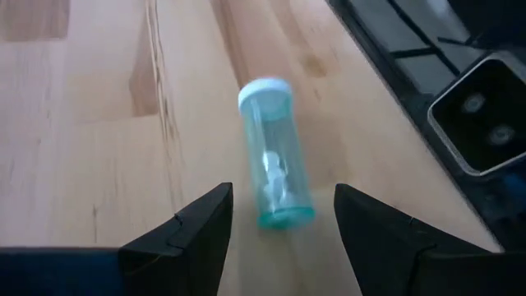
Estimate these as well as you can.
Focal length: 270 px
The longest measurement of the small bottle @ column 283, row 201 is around 2.6 in.
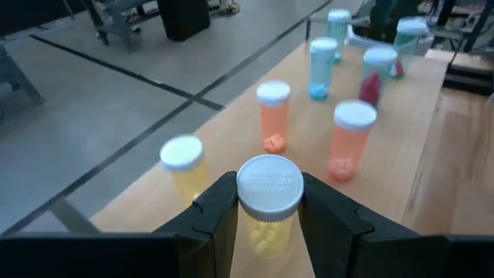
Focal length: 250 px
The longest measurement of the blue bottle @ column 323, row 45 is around 2.6 in.
